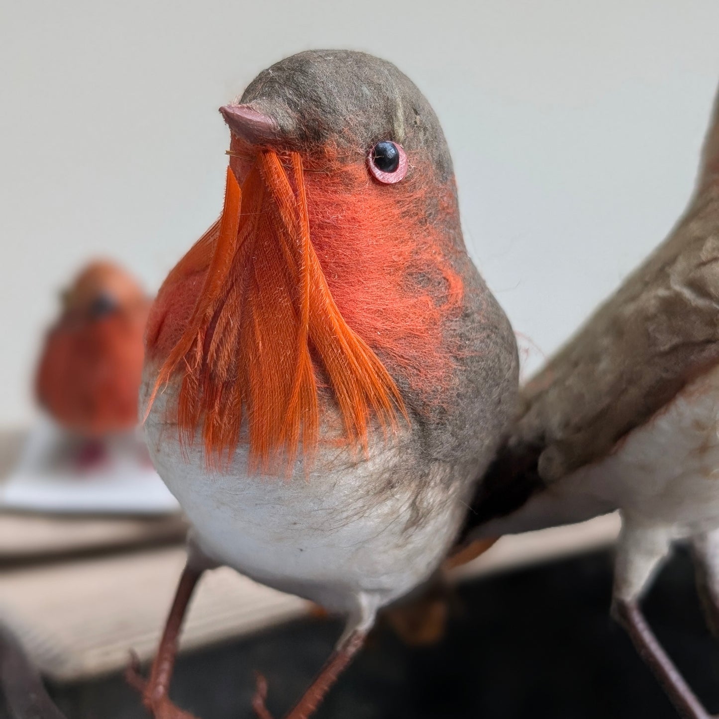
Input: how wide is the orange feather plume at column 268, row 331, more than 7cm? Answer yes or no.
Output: no
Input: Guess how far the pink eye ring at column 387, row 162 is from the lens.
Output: 23.4cm
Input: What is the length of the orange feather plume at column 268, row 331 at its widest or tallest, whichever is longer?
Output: 5.9cm
